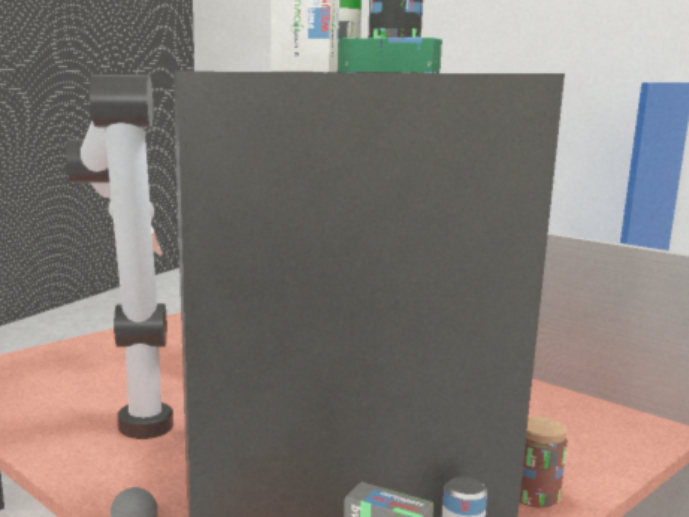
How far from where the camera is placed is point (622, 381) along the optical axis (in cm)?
160.1

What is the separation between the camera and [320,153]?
0.90 meters

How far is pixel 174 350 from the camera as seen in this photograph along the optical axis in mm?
1837

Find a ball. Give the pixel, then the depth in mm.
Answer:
[133, 511], 1045 mm

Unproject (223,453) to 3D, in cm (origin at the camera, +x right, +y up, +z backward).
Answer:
(-14.9, -24.1, -95.5)

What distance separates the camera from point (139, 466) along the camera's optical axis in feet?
4.17

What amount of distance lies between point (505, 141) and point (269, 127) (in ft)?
0.91

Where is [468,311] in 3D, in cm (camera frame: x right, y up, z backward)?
(15.2, -6.6, -98.5)

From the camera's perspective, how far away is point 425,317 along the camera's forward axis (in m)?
0.97

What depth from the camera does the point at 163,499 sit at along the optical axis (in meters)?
1.17

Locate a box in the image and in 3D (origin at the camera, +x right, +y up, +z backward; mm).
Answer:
[304, 30], at (-46, 253, -900)

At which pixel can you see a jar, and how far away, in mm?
(543,462), 1181 mm

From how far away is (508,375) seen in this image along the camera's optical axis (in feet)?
3.34

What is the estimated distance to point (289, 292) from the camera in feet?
3.04
